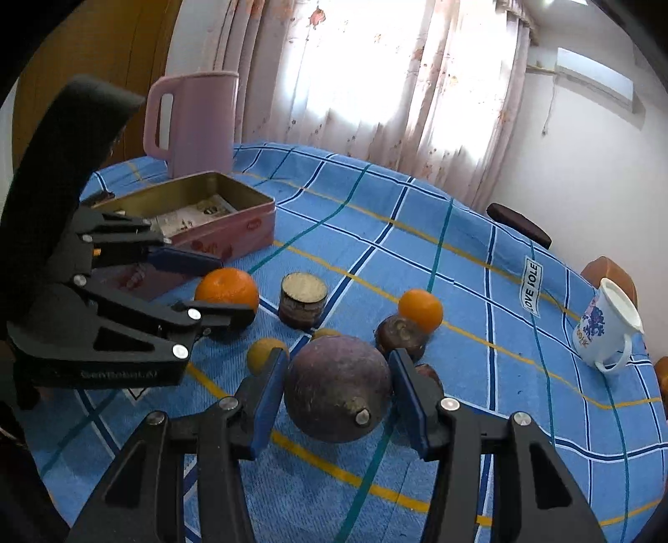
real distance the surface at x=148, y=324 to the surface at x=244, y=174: 0.429 metres
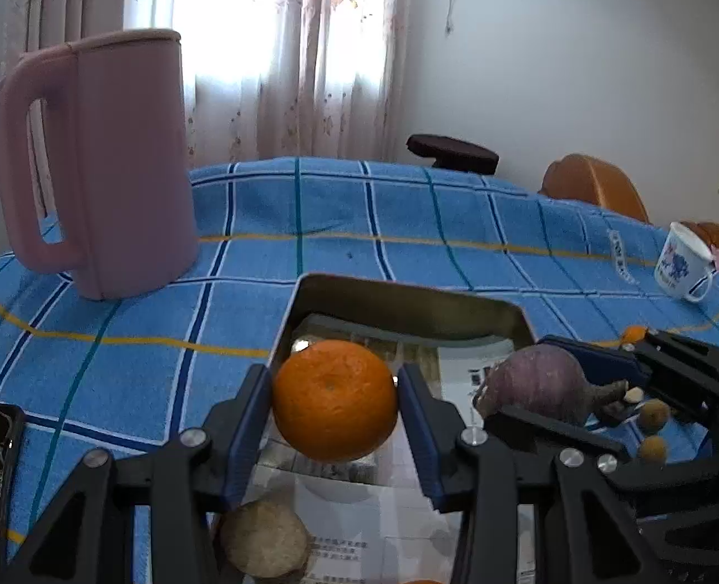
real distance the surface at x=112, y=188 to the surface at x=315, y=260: 0.189 metres
